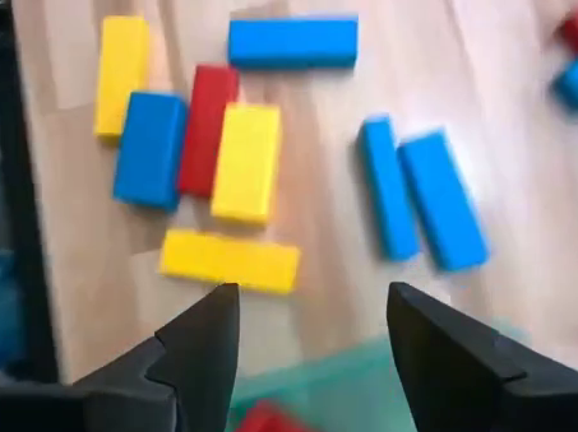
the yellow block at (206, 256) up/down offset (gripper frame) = Down 37mm
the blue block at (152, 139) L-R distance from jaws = Left 76mm
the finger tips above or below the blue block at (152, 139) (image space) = Below
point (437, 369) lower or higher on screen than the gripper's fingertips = Lower
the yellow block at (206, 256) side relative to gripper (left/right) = Left
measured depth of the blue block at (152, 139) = 224mm
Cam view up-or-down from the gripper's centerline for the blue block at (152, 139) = Up
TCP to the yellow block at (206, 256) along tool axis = 114mm
